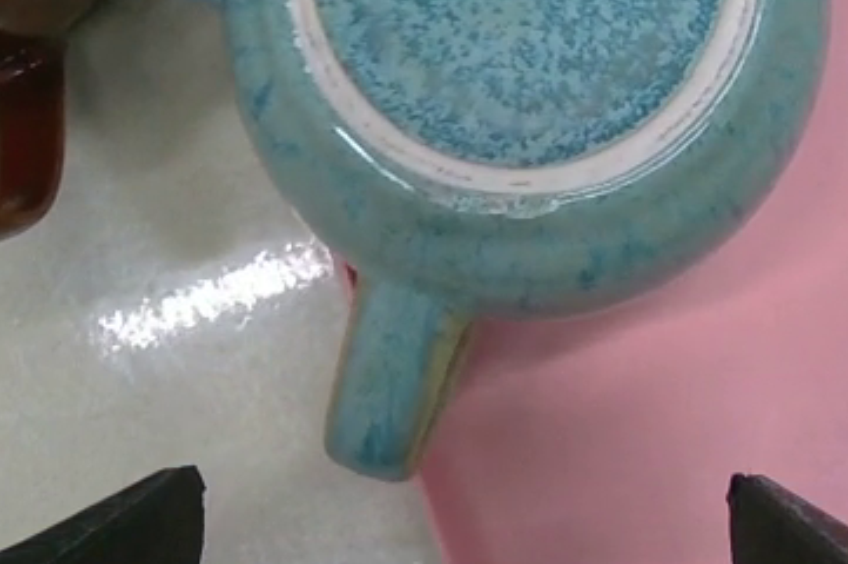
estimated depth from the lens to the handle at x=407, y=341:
154 millimetres
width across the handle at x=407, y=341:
19 millimetres
